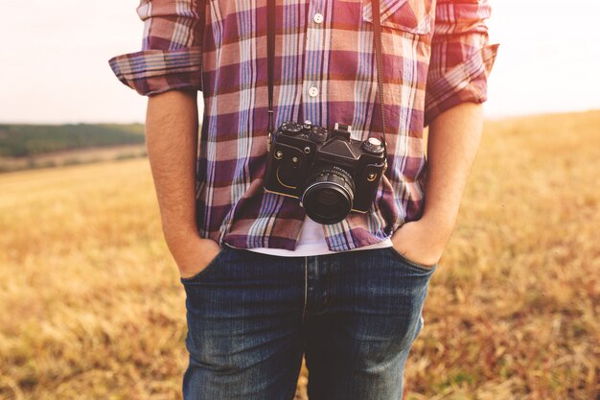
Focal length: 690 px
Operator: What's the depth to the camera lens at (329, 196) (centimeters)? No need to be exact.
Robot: 78 cm
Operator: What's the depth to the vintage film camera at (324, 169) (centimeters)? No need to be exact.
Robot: 80 cm
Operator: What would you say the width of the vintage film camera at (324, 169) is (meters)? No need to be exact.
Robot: 0.13 m
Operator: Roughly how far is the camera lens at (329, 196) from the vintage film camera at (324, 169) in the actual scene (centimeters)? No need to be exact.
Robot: 4 cm
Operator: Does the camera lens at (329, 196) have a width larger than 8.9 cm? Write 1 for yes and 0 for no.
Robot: 0
